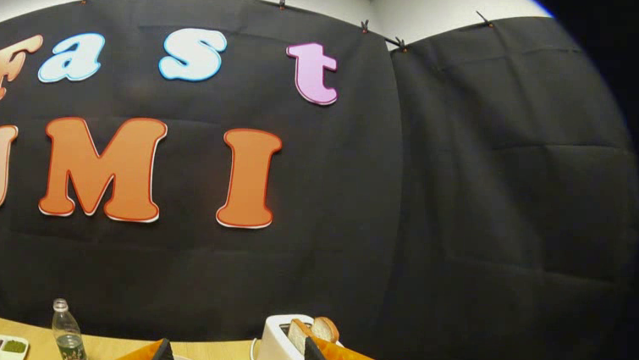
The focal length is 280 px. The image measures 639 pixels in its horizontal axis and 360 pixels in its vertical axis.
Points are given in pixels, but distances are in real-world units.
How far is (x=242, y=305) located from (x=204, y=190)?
390 millimetres

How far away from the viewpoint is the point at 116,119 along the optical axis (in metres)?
0.551

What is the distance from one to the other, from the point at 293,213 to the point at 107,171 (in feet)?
1.732

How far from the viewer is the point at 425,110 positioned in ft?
3.057

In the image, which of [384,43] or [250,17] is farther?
[384,43]

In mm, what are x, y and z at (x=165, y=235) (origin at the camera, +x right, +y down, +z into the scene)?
(-387, 156, 591)

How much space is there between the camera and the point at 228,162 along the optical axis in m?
0.688

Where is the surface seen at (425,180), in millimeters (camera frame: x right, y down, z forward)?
(371, -10, 895)

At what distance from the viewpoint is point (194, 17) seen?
67.6 centimetres

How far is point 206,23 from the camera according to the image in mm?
692

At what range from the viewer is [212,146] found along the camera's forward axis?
2.201 ft

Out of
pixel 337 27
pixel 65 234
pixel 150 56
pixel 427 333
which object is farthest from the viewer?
pixel 337 27

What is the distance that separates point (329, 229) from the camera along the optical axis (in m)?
0.819

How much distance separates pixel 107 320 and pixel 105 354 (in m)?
0.148

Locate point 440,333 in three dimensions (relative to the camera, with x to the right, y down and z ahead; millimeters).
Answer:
(440, 509, 687)

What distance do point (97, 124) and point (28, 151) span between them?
0.236 m

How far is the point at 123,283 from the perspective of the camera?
51.8 cm

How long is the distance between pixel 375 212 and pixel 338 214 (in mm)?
151

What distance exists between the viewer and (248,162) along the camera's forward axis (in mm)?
715

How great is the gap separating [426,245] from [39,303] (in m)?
1.240

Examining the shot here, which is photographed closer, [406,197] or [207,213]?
[207,213]

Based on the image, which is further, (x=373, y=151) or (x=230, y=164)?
(x=373, y=151)

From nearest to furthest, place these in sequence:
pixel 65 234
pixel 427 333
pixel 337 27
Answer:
pixel 65 234
pixel 427 333
pixel 337 27
